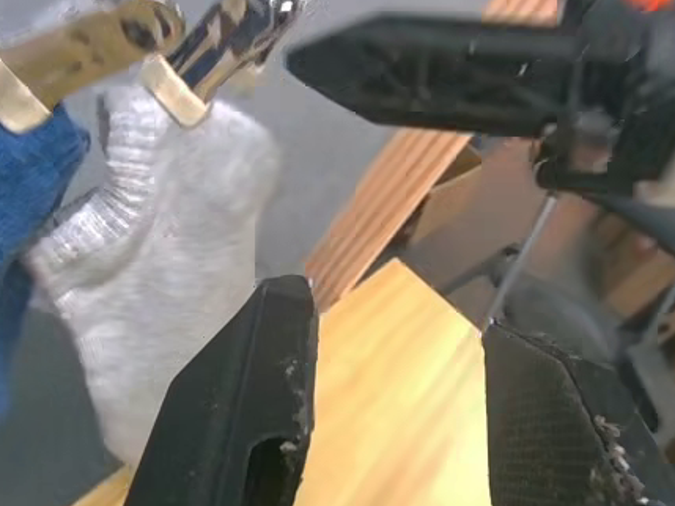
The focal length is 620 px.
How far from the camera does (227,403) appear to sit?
0.218 feet

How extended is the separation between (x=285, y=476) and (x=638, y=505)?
36 mm

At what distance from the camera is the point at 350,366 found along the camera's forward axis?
0.509 m

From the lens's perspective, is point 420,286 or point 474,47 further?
point 420,286

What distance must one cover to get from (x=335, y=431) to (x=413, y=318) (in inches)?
6.32

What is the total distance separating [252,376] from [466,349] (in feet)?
1.681

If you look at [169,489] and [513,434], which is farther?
[513,434]

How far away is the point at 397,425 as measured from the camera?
0.473 meters

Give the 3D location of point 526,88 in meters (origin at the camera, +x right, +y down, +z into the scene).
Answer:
(0.048, -0.042, 0.161)

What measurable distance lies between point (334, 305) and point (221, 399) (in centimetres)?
50.4

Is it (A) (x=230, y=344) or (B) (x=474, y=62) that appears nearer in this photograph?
(A) (x=230, y=344)

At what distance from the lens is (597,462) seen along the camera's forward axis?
65 mm

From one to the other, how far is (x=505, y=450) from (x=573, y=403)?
0.055 ft

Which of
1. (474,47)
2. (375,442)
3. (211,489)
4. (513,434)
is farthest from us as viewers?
(375,442)

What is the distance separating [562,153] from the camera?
169 mm

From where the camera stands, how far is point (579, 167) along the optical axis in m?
0.169

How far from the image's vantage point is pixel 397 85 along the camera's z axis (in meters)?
0.166

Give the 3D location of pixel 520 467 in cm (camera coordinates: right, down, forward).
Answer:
(2.4, 2.8, 8.0)

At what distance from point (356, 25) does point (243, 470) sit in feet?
0.429

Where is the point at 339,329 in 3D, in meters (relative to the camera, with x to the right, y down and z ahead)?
(0.001, 0.067, 0.543)

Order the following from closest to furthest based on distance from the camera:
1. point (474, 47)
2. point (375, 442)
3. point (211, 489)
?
1. point (211, 489)
2. point (474, 47)
3. point (375, 442)

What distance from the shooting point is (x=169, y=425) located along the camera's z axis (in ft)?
0.214

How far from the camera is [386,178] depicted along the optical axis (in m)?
0.490
